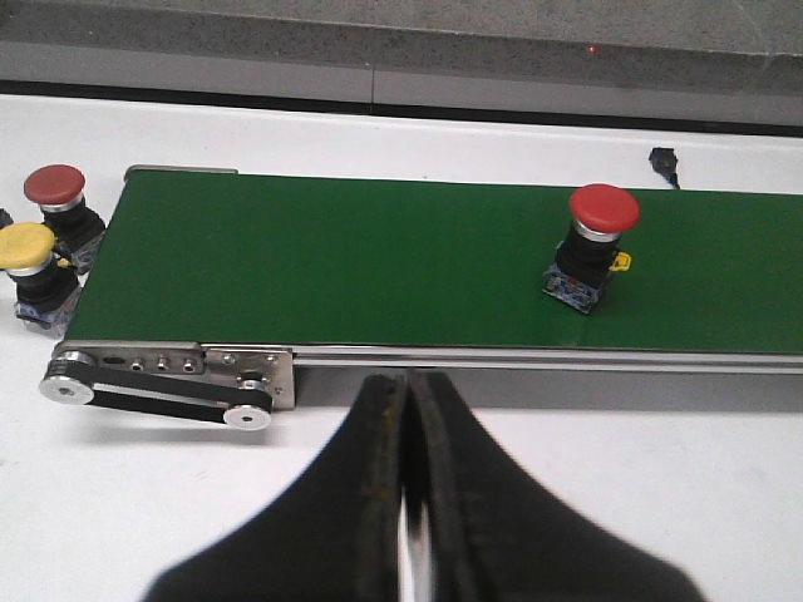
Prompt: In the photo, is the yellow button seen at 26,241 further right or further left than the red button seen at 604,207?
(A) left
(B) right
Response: A

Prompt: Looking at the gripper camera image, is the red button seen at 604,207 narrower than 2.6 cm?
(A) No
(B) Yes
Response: A

